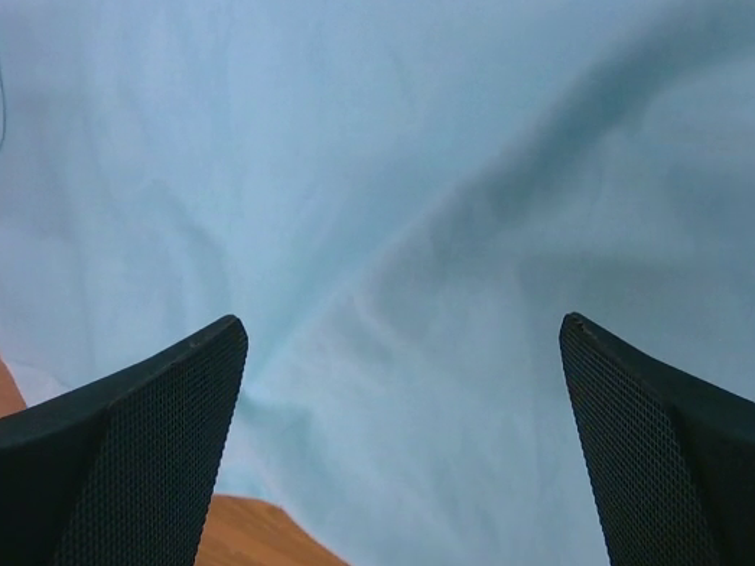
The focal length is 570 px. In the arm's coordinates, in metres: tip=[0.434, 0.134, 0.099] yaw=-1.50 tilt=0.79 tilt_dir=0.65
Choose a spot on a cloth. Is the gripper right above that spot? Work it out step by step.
Cloth: pixel (397, 133)
Going straight down, the gripper lands at: (511, 256)
Error right in the picture ≈ -0.049 m
Error up in the picture ≈ 0.047 m
Picture right, in the arm's axes = (cos(yaw), sin(yaw)) = (cos(-1.50), sin(-1.50)) = (0.071, -0.997)
Picture up, in the arm's axes = (-sin(yaw), cos(yaw)) = (0.997, 0.071)
Move = error right × picture right + error up × picture up = -0.049 × (0.071, -0.997) + 0.047 × (0.997, 0.071) = (0.043, 0.052) m
New position = tip + move = (0.434, 0.134) + (0.043, 0.052) = (0.477, 0.186) m
Length of the move = √(0.043² + 0.052²) = 0.067 m
Lined up (within 0.02 m)? 0.067 ≥ 0.02, so no
